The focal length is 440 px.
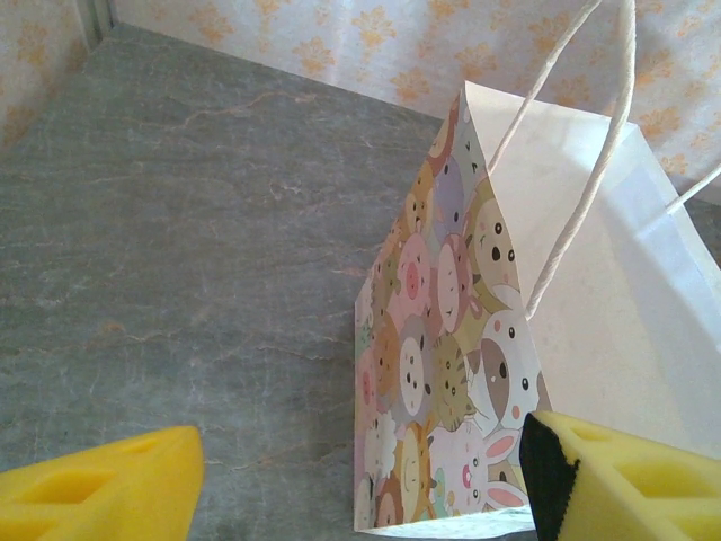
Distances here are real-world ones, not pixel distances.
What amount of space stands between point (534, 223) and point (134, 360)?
34.8 centimetres

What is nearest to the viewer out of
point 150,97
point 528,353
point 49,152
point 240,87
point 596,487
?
point 596,487

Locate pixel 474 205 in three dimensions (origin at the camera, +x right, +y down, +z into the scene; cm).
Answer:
(5.9, -3.2, 21.8)

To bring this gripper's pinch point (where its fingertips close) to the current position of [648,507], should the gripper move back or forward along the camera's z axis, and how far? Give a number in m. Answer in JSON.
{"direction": "back", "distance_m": 0.038}

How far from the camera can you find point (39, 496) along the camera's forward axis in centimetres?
6.8

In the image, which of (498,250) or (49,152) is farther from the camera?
(49,152)

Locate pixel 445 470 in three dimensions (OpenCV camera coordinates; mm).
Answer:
(46, 100, 223)

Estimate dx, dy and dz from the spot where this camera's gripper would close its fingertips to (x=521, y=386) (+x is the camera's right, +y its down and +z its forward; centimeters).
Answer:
(6.2, 0.9, 7.3)

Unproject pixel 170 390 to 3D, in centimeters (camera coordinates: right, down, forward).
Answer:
(-15.8, 10.2, 37.7)

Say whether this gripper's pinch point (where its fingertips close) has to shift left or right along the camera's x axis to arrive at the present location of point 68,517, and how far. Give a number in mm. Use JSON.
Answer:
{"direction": "left", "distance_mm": 39}

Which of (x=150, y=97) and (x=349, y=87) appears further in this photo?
(x=349, y=87)

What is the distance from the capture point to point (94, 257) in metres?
0.421

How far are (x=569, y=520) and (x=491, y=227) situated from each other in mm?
144

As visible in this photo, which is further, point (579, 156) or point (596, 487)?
point (579, 156)

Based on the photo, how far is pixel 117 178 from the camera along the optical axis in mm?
474

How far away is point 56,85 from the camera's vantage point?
1.832ft

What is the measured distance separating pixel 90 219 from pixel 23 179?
0.083 meters

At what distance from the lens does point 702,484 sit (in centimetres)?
6.3

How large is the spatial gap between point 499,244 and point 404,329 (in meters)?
0.128

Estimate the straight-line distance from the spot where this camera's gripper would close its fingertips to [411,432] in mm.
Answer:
194

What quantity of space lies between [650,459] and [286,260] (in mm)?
422

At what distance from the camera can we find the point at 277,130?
1.876ft

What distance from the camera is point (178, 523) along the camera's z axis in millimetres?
82

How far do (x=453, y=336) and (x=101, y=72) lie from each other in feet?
1.848

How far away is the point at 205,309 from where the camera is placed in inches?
16.63

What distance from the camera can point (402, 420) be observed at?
11.45 inches

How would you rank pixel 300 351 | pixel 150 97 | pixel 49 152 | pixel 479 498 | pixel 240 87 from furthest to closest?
1. pixel 240 87
2. pixel 150 97
3. pixel 49 152
4. pixel 300 351
5. pixel 479 498
